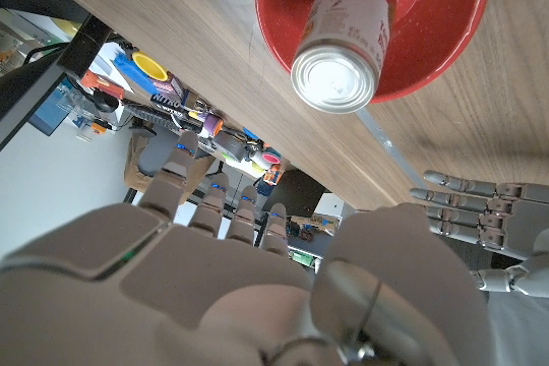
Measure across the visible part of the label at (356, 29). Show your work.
Actual size ≈ 5.7 cm
Edges: (309, 14), (388, 40)
Size in the image = √((388 − 309)² + (40 − 14)²) = 83 px
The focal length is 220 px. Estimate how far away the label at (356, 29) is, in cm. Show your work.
Depth = focal length × actual size ÷ size in the image = 220 × 5.7 ÷ 83 = 15.1 cm
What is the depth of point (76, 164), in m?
1.634
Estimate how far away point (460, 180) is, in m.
0.311
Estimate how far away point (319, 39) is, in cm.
14.2
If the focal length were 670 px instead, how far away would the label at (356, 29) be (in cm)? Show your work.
Depth = focal length × actual size ÷ size in the image = 670 × 5.7 ÷ 83 = 46.0 cm
